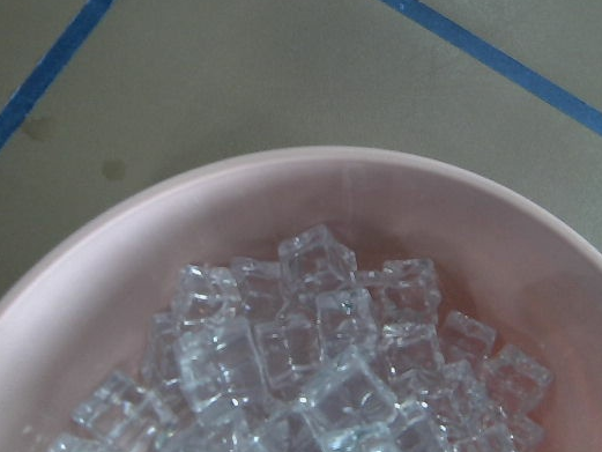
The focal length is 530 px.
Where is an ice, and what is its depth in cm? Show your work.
Location: (517, 380)
Endpoints: (494, 357), (539, 402)
Span in the image = sqrt((539 - 494)^2 + (402 - 357)^2) = 64 px
Actual span: about 2.1 cm
Distance from the camera = focal length * actual span / span in the image = 530 * 2.1 / 64 = 17.4 cm
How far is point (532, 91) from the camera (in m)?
0.252
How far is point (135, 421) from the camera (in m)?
0.173
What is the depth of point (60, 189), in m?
0.223
